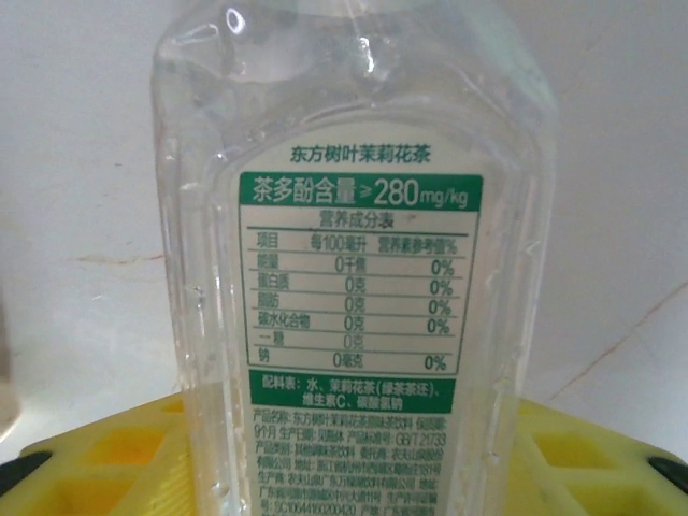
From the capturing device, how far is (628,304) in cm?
13.7

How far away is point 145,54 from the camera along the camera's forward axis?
11.3 cm

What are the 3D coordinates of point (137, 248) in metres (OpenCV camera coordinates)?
(-0.060, -0.003, 0.124)

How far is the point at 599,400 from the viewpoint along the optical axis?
144mm

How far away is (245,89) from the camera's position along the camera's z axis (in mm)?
112

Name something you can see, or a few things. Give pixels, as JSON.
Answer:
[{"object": "clear bottle", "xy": [355, 270]}]

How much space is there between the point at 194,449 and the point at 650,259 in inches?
5.64

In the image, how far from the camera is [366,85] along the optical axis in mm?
102

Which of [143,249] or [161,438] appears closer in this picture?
[161,438]

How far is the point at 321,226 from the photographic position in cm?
6.0

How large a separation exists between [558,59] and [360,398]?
0.113 meters

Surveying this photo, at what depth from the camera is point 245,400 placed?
0.065 meters

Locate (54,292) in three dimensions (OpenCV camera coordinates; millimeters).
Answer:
(-86, 10, 125)

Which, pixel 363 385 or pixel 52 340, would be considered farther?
pixel 52 340

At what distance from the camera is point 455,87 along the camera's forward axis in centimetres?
10.3

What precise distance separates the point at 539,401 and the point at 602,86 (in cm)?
10.1

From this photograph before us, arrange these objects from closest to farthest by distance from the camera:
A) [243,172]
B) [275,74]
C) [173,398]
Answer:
[243,172] < [173,398] < [275,74]

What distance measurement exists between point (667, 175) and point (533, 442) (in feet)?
0.351
